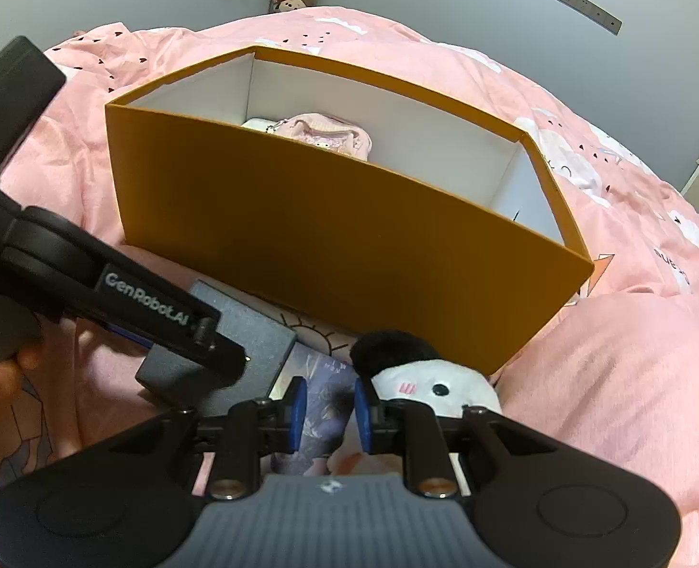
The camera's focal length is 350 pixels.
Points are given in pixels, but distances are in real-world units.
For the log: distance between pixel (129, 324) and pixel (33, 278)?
3.9 centimeters
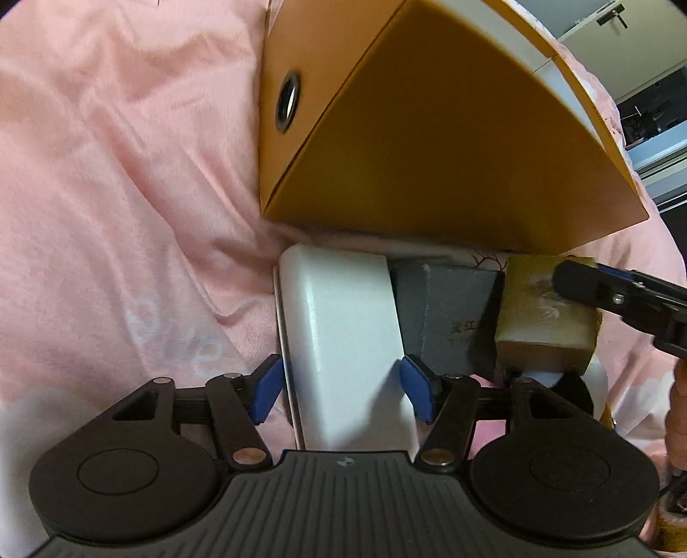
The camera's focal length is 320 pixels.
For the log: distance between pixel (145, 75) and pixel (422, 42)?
17.1 centimeters
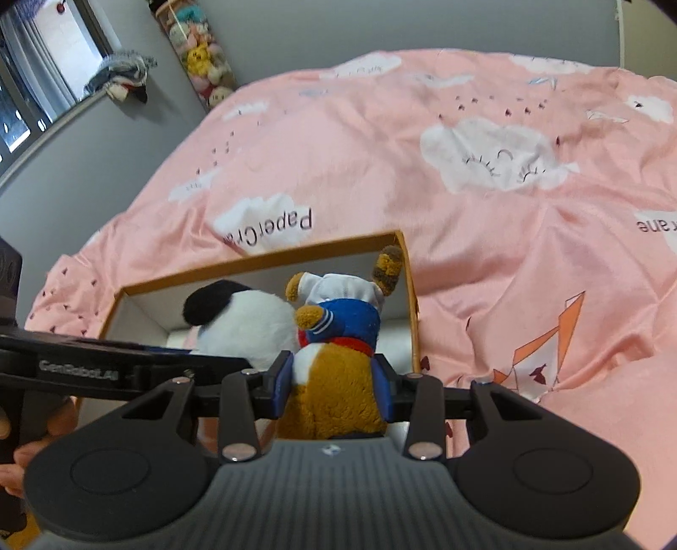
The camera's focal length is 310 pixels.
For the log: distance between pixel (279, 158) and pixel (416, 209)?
21.2 centimeters
